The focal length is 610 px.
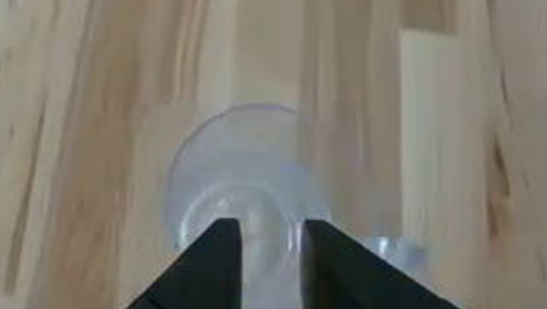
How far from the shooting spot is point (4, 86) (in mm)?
286

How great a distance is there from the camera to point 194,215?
11.27 inches

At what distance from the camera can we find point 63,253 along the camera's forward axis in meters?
0.270

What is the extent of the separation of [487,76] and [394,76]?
52mm

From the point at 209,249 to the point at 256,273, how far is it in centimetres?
19.7

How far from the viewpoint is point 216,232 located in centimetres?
9.9

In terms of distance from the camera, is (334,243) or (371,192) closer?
(334,243)

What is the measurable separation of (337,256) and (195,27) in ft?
0.795

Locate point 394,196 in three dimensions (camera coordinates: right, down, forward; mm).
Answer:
(59, 20, 308)

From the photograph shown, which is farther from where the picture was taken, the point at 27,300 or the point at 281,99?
the point at 281,99

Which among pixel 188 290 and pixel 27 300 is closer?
pixel 188 290

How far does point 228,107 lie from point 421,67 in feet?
0.349

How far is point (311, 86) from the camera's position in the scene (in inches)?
12.43

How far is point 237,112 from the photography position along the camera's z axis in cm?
30.4

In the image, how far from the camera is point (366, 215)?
30.2cm

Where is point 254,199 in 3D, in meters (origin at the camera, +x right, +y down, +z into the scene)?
(-0.010, 0.022, 0.294)

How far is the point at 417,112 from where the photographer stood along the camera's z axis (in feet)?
1.059

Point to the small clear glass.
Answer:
(248, 194)
